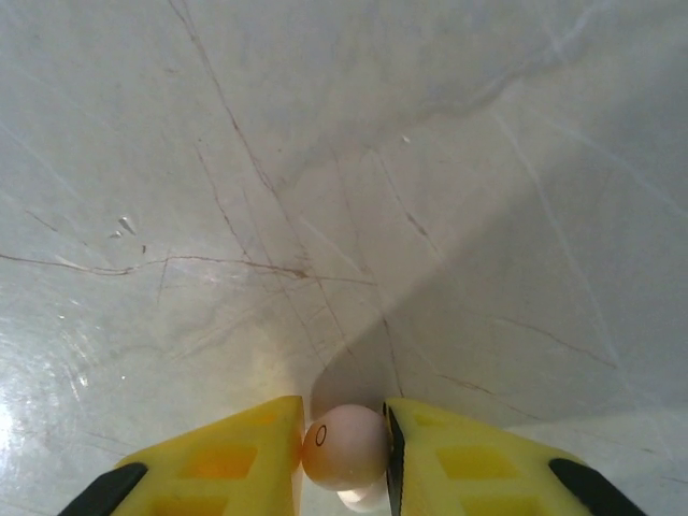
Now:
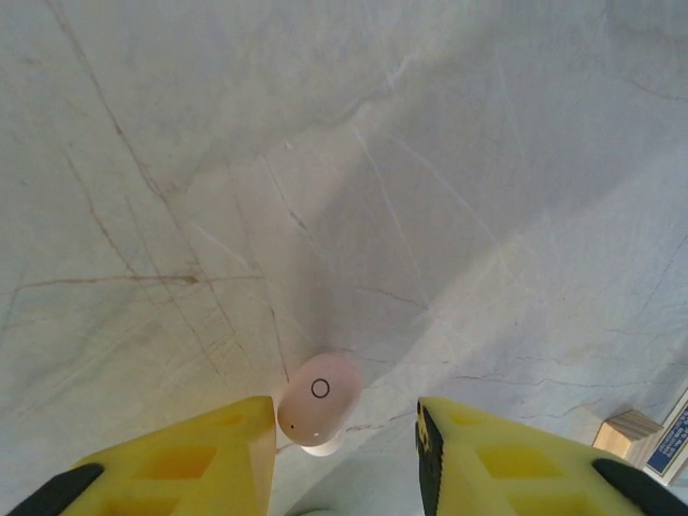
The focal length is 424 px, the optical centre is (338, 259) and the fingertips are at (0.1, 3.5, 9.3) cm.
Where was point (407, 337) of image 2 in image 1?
[578, 396]
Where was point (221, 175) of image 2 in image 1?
[330, 171]
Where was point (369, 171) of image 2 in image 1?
[519, 172]
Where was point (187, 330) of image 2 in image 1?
[297, 322]
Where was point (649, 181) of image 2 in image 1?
out of view
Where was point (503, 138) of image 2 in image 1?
out of view
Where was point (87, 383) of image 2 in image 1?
[216, 347]
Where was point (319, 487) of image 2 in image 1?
out of view
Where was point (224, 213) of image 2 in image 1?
[332, 210]
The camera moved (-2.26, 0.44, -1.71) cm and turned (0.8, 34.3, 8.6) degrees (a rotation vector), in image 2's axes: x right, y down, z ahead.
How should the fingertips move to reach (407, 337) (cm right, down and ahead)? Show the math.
In image 1: (578, 396)
Lens distortion: small
Corrected for the turn = (578, 396) rotated by (-0.8, -34.3, -8.6) degrees = (319, 369)
Disparity in x = 319 - 407 = -88 px
Pixels from centre = 319 - 338 = -19 px
Depth = (focal length × move right - pixels from centre × move ahead) / disparity = (424 × (-2.26) - (-19) × (-1.71)) / (-88) = (-958.24 - 32.49) / (-88) = -990.73 / (-88) = 11.3 cm
Right of the camera = (x - centre x) × depth / focal length = (407 - 338) × 11.3 / 424 = 1.8 cm
Down from the camera = (y - centre y) × depth / focal length = (337 - 259) × 11.3 / 424 = 2.1 cm
From the fingertips = (right, down, depth) - fingertips = (1.8, 2.1, 11.3) - (0.1, 3.5, 9.3) = (1.7, -1.4, 2.0) cm
Between the fingers? no
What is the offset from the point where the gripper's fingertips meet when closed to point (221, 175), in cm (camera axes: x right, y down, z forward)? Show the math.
In image 1: (330, 171)
Lens distortion: small
Corrected for the turn = (330, 171) rotated by (-0.8, -34.3, -8.6) degrees = (21, 182)
Disparity in x = 21 - 221 = -200 px
Pixels from centre = 21 - 338 = -317 px
Depth = (focal length × move right - pixels from centre × move ahead) / disparity = (424 × (-2.26) - (-317) × (-1.71)) / (-200) = (-958.24 - 542.07) / (-200) = -1500.31 / (-200) = 7.5 cm
Right of the camera = (x - centre x) × depth / focal length = (221 - 338) × 7.5 / 424 = -2.1 cm
Down from the camera = (y - centre y) × depth / focal length = (175 - 259) × 7.5 / 424 = -1.5 cm
From the fingertips = (right, down, depth) - fingertips = (-2.1, -1.5, 7.5) - (0.1, 3.5, 9.3) = (-2.2, -5.0, -1.8) cm
Between the fingers? no
